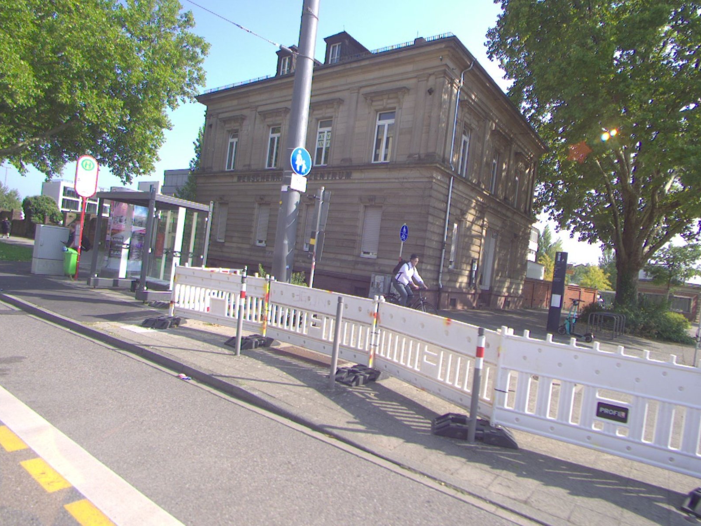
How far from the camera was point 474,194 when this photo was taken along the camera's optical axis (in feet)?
63.4

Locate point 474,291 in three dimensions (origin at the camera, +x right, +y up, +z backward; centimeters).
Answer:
(583, -127, -1999)

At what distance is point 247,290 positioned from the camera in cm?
637

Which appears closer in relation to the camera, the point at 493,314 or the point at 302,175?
the point at 302,175

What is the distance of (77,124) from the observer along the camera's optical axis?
25914 millimetres

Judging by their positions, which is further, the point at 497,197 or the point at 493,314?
the point at 497,197

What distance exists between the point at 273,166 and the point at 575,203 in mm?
19559

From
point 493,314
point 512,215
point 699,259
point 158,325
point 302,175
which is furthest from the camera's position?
point 699,259

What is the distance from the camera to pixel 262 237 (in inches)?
893

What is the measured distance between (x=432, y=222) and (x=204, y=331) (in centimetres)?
1062

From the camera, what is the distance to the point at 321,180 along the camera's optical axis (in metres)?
19.9

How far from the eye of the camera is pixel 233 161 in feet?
81.5

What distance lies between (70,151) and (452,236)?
82.4ft

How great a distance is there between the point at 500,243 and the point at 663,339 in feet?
27.4

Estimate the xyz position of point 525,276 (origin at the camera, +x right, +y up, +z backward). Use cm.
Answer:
(1221, -89, -2930)

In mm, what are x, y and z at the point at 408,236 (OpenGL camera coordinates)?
(2291, 994, -16695)

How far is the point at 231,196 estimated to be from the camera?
24.0 m

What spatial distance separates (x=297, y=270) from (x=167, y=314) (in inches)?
429

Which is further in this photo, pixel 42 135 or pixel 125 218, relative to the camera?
pixel 42 135

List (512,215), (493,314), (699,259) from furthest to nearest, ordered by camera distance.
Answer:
(699,259), (512,215), (493,314)

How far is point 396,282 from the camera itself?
447 inches

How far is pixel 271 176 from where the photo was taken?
72.2ft

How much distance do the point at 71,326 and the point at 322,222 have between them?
4980mm
